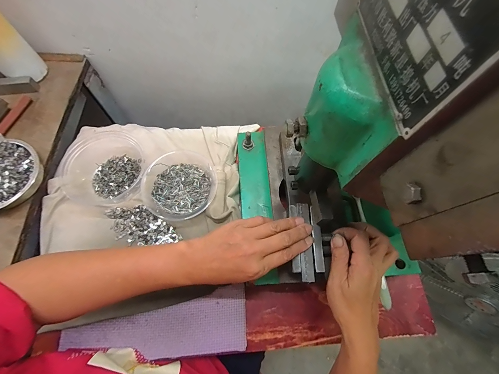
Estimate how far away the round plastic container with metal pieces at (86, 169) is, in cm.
41.5
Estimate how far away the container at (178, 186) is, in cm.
40.6
